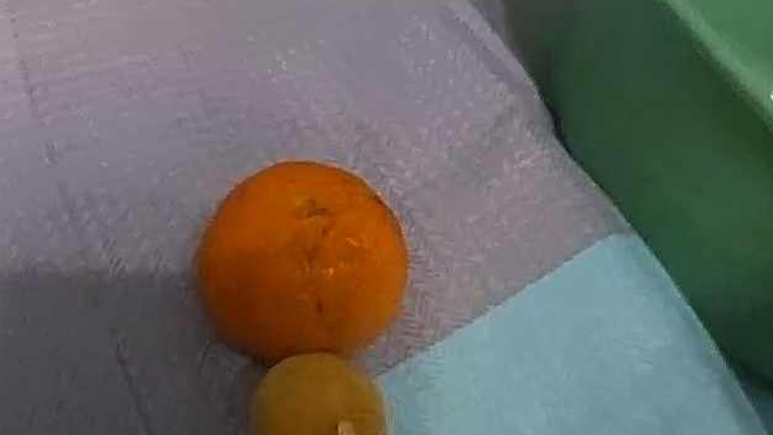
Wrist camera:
[request] Would you say the orange at x=299, y=260 is wider than 8 centimetres? Yes or no?
[reply] no
[request] How far does the camera sit from the orange at x=299, y=260?
[reply] 14.0 centimetres
